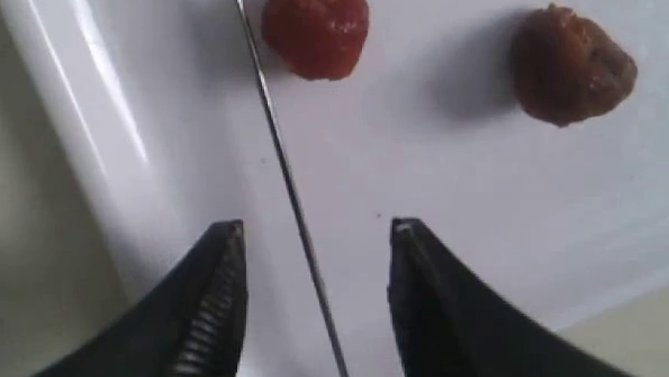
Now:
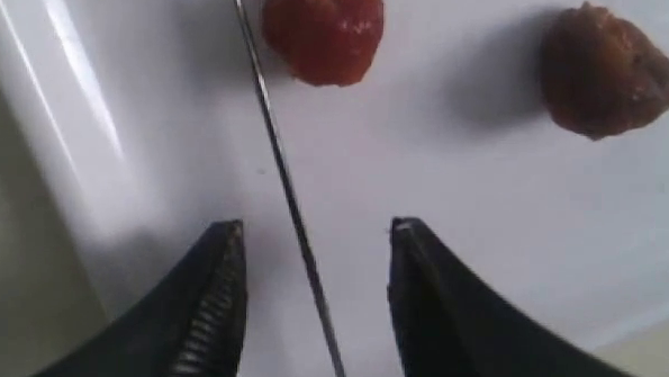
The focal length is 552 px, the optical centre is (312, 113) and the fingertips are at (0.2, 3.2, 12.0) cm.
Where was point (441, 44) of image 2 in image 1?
[422, 43]
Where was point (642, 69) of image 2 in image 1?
[599, 61]
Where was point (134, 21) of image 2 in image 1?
[150, 24]
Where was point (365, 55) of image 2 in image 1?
[353, 52]
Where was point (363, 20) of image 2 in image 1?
[350, 21]
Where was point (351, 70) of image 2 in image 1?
[340, 65]
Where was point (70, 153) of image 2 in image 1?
[97, 148]
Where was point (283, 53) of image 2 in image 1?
[281, 51]
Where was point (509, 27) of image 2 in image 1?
[484, 27]
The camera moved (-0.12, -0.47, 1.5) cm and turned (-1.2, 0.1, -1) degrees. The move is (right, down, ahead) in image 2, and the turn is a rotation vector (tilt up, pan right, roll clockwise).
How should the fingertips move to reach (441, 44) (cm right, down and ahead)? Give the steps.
Match in image 1: (422, 43)
Lens distortion: small
Corrected for the turn = (422, 43) rotated by (1.2, -0.1, 1) degrees = (423, 33)
Parallax in x = 423 - 441 = -18 px
Pixels from centre = 423 - 312 = 111 px
Depth = (focal length * move right - pixels from centre * move ahead) / parallax = (552 * (-0.12) - 111 * 1.5) / (-18) = (-66.24 - 166.5) / (-18) = -232.74 / (-18) = 12.9 cm
Right of the camera = (x - centre x) * depth / focal length = (441 - 312) * 12.9 / 552 = 3.0 cm
Down from the camera = (y - centre y) * depth / focal length = (44 - 113) * 12.9 / 552 = -1.6 cm
Offset = (right, down, depth) - fingertips = (3.0, -1.6, 12.9) - (0.2, 3.2, 12.0) = (2.8, -4.8, 0.9) cm
Between the fingers? no
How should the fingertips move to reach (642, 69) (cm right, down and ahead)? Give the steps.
Match in image 1: (599, 61)
Lens distortion: small
Corrected for the turn = (599, 61) rotated by (1.2, -0.1, 1) degrees = (599, 54)
Parallax in x = 599 - 642 = -43 px
Pixels from centre = 599 - 312 = 287 px
Depth = (focal length * move right - pixels from centre * move ahead) / parallax = (552 * (-0.12) - 287 * 1.5) / (-43) = (-66.24 - 430.5) / (-43) = -496.74 / (-43) = 11.6 cm
Right of the camera = (x - centre x) * depth / focal length = (642 - 312) * 11.6 / 552 = 6.9 cm
Down from the camera = (y - centre y) * depth / focal length = (69 - 113) * 11.6 / 552 = -0.9 cm
Offset = (right, down, depth) - fingertips = (6.9, -0.9, 11.6) - (0.2, 3.2, 12.0) = (6.7, -4.1, -0.4) cm
Between the fingers? no
